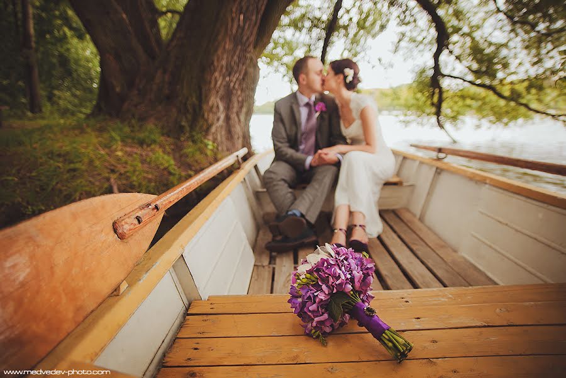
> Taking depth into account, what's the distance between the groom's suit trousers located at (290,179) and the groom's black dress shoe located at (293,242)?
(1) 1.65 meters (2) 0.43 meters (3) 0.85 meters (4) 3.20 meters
2
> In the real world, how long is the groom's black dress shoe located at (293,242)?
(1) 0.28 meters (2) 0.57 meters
1
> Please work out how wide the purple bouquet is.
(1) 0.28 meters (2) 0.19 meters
1
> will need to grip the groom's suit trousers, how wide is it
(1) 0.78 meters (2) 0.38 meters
2
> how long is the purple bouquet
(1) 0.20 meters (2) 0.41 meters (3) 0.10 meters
2
